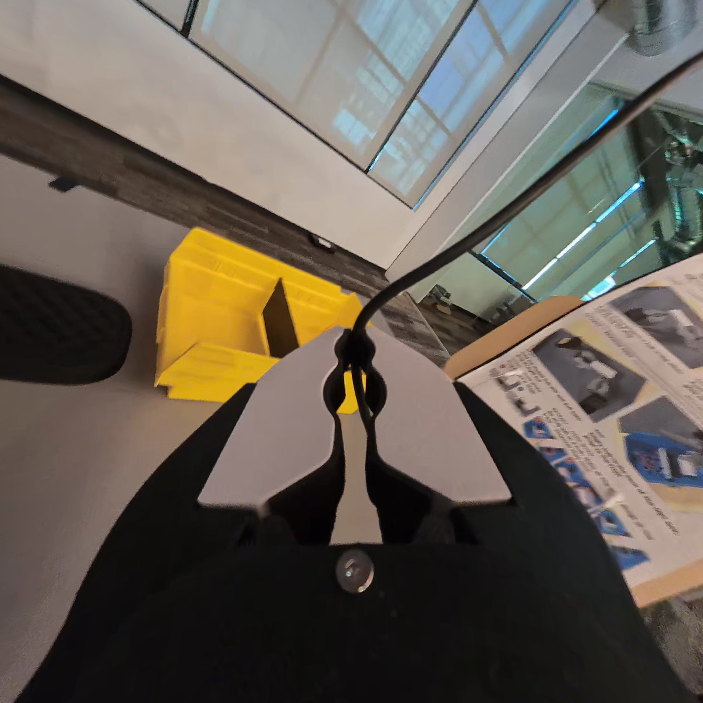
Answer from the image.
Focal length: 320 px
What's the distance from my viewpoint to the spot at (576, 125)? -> 282 cm
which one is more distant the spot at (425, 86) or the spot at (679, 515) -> The spot at (425, 86)
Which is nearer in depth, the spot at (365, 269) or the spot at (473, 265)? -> The spot at (365, 269)
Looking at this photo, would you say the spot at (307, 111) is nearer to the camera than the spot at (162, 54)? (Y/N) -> N
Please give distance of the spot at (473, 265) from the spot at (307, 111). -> 283 cm
